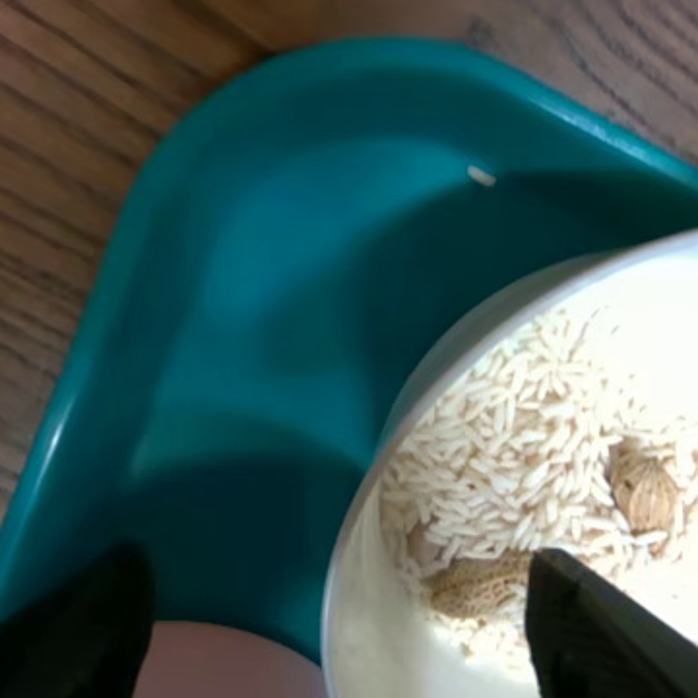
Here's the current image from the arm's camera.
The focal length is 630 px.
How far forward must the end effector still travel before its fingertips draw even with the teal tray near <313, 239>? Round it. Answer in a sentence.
In the pointing direction, the distance still to close between the jaws and the teal tray near <313, 239> is 2 inches.
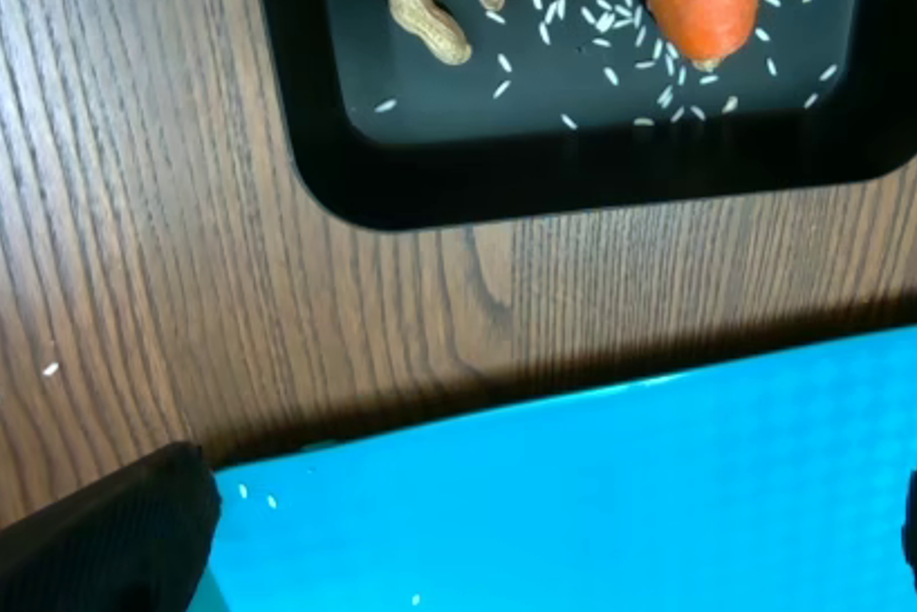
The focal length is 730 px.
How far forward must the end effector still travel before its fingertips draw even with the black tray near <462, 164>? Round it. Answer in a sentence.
In the pointing direction, the distance still to close between the jaws and the black tray near <462, 164> is 6 inches.
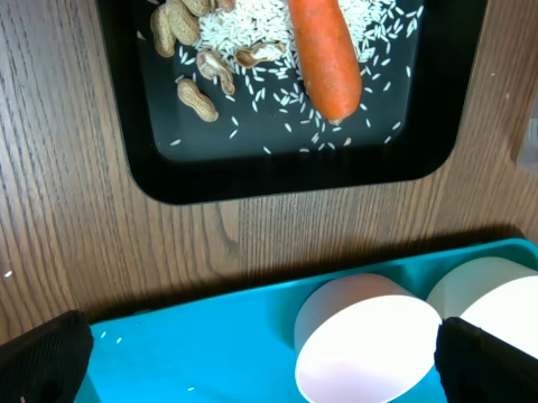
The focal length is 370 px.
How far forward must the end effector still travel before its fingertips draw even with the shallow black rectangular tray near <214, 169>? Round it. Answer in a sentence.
In the pointing direction, the distance still to close between the jaws and the shallow black rectangular tray near <214, 169> is 6 inches.
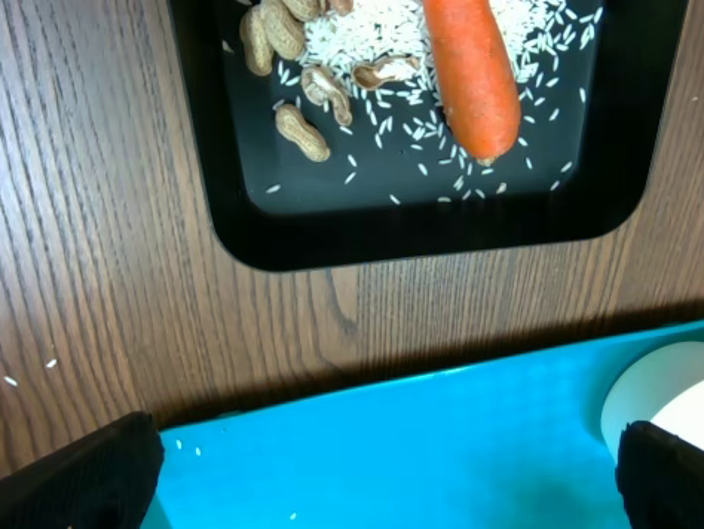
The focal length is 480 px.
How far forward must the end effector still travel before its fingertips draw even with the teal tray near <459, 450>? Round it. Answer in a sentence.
In the pointing direction, the distance still to close between the jaws and the teal tray near <459, 450> is 7 inches.
